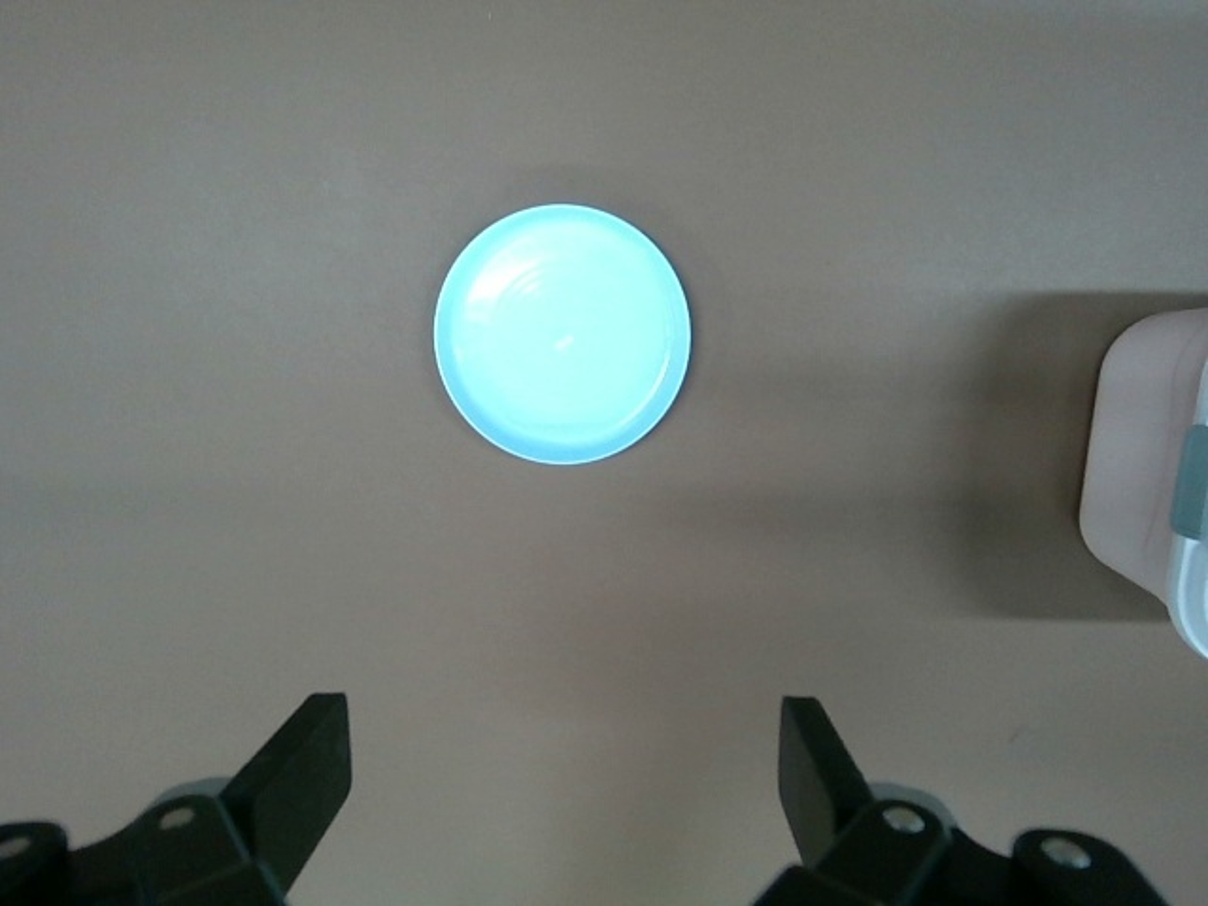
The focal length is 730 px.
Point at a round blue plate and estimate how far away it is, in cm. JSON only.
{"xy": [563, 331], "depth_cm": 53.9}
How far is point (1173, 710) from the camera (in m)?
0.60
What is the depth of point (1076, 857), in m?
0.09
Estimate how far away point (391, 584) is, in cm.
58.6
